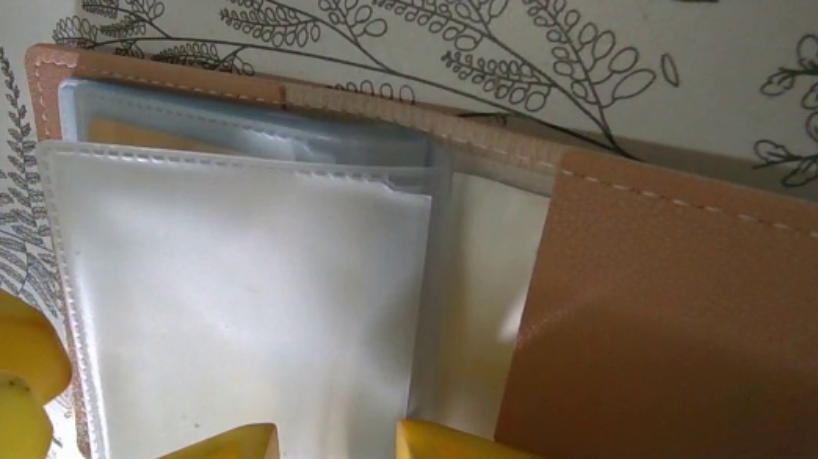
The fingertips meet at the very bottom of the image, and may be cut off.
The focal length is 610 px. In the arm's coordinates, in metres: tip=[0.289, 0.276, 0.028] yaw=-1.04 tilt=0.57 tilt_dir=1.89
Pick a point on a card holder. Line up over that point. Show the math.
Card holder: at (671, 315)
Where the gripper would land: (361, 425)
Gap right in the image ≈ 0.041 m
Gap up in the image ≈ 0.032 m
Image right, in the arm's axes = (cos(yaw), sin(yaw)) = (cos(-1.04), sin(-1.04)) = (0.506, -0.862)
Image up, in the arm's axes = (-sin(yaw), cos(yaw)) = (0.862, 0.506)
Move = gap right · image right + gap up · image up = 0.041 · (0.506, -0.862) + 0.032 · (0.862, 0.506) = (0.048, -0.019) m
Goal = tip + move = (0.289, 0.276) + (0.048, -0.019) = (0.337, 0.257) m
Length of the move = √(0.048² + (-0.019)²) = 0.052 m
Lined up before the move (within 0.02 m)? 0.052 ≥ 0.02, so no
